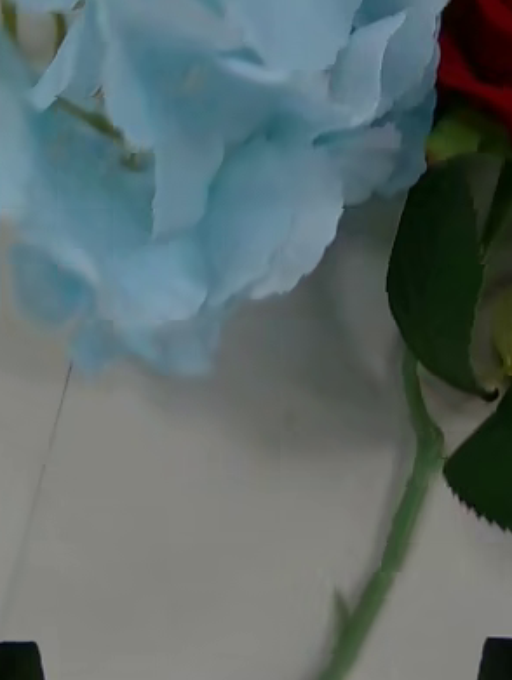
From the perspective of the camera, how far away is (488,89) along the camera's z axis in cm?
12.9

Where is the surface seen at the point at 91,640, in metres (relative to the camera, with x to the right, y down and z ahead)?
(-0.053, 0.096, 0.219)

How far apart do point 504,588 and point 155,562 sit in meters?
0.102

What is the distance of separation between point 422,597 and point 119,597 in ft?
0.304

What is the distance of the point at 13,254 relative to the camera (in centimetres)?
20.3

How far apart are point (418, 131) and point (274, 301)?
72 mm

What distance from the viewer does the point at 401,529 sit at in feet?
0.641

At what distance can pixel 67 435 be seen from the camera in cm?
21.5

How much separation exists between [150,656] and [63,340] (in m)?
0.103

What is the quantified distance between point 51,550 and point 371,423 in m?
0.110

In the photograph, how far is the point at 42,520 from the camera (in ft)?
0.718

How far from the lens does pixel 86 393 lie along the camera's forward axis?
0.213m

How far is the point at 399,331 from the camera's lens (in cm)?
17.6

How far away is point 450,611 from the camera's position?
0.645 feet

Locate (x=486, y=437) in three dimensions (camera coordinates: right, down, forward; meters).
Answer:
(0.049, 0.021, 0.146)

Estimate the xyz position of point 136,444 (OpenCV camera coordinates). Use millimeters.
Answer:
(-37, 32, 211)

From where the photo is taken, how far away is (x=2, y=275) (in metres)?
0.215

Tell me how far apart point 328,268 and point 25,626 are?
15.2 centimetres
